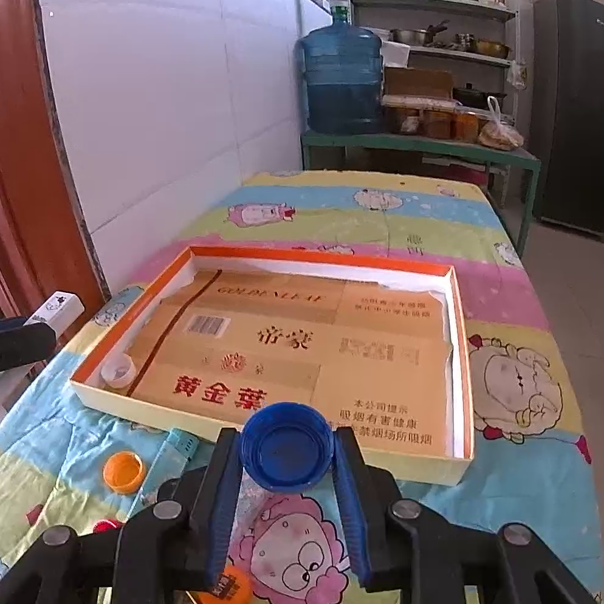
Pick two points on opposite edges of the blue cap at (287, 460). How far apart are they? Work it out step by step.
Physical span ≈ 2.9 cm
Endpoints: (287, 402), (287, 492)
Span in the image = 492 - 402 = 90 px
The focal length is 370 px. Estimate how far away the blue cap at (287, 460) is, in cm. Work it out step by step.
Distance = focal length × physical span / span in the image = 370 × 2.9 / 90 = 11.9 cm
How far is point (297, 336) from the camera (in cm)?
32.5
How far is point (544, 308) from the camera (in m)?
1.176
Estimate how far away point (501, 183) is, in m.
1.845
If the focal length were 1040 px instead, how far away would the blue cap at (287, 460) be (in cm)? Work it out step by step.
Distance = focal length × physical span / span in the image = 1040 × 2.9 / 90 = 33.5 cm
